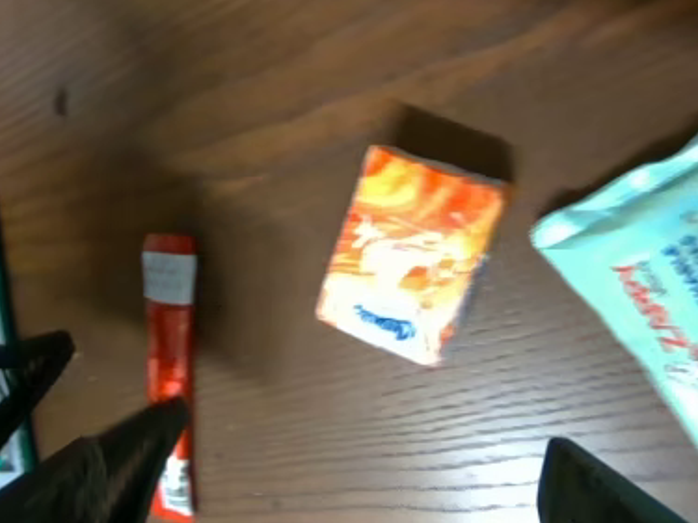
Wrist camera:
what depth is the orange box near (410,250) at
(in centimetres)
About 22.3 cm
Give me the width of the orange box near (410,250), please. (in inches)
About 2.0 in
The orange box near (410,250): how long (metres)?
About 0.074 m
